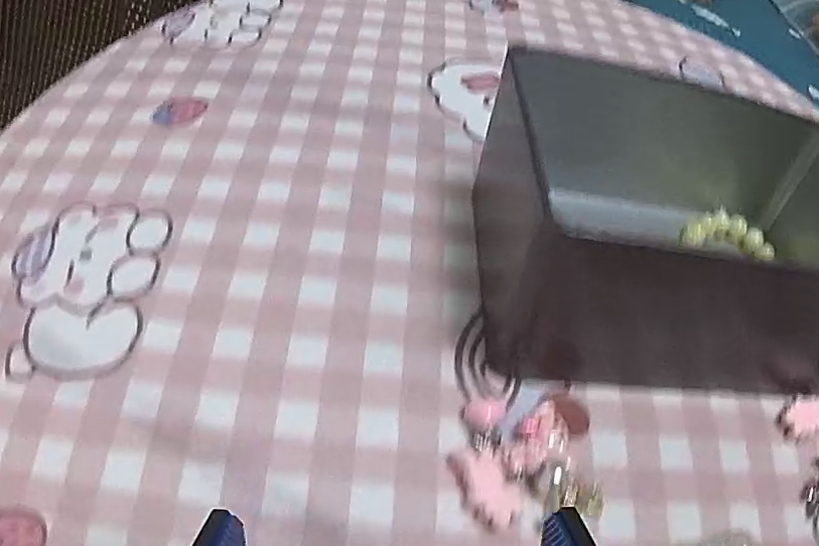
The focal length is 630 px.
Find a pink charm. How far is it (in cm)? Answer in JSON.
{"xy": [493, 497], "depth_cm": 17.4}
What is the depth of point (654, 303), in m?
0.170
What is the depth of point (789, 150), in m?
0.221
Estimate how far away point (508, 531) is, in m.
0.173
